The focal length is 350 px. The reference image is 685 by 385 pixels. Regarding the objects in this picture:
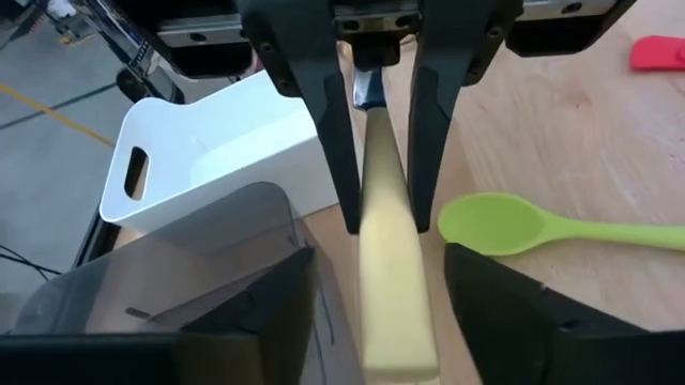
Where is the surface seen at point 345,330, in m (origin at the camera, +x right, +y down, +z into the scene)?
(0.000, 0.088, 0.224)

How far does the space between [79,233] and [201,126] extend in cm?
199.3

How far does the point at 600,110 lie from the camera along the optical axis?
0.24 m

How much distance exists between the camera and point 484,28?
10.7cm

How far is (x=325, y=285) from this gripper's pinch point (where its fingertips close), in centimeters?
14.5

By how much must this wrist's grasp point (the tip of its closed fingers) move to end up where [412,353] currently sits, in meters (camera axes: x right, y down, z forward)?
(0.004, 0.015, -0.035)

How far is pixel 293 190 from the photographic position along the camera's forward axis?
24.4 centimetres

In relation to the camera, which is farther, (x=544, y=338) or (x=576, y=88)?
(x=576, y=88)

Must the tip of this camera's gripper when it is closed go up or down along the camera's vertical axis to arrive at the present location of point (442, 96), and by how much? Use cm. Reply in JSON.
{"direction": "up", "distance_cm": 5.0}

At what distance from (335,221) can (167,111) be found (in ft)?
0.63

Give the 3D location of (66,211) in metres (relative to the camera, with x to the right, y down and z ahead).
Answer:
(-1.617, 0.089, 1.988)

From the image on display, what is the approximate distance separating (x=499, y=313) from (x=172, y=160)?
32.6cm

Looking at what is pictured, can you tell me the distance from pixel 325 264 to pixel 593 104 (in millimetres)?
224

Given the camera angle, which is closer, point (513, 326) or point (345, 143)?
point (513, 326)

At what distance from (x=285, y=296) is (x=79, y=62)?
13.824 feet

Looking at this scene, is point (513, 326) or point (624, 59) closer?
point (513, 326)

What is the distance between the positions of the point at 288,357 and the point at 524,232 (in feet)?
0.59

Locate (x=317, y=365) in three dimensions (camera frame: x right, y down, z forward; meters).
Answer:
(-0.018, 0.107, 0.219)

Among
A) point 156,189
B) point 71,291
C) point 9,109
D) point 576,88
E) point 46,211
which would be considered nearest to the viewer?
point 71,291

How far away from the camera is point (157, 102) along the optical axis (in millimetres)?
317

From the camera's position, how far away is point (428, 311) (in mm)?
83

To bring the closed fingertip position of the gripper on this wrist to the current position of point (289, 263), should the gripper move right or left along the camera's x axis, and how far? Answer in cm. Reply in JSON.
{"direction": "left", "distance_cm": 2.5}

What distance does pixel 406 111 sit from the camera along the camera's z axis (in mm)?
307

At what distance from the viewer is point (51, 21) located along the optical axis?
3.86 meters

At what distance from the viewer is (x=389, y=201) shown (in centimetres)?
10.9

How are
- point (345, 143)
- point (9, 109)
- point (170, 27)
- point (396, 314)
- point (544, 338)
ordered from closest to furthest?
point (544, 338), point (396, 314), point (345, 143), point (170, 27), point (9, 109)

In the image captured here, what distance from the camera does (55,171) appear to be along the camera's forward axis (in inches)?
89.83
